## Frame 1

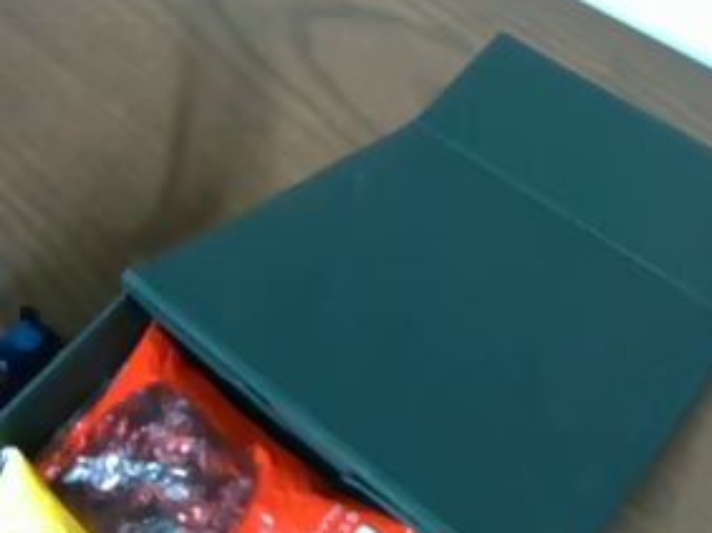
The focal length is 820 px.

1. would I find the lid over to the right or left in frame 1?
right
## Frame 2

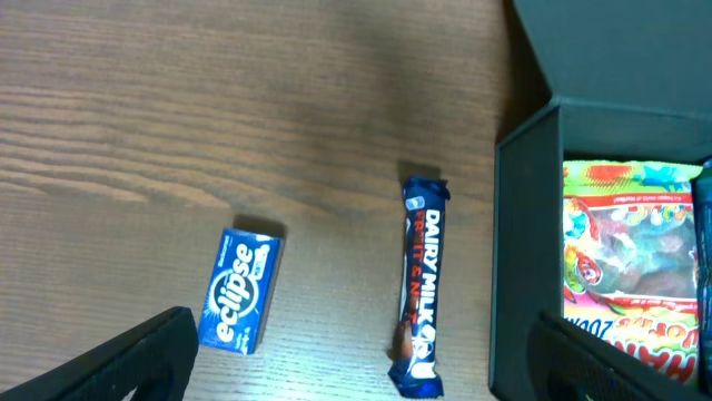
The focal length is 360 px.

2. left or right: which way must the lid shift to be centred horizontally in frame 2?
left
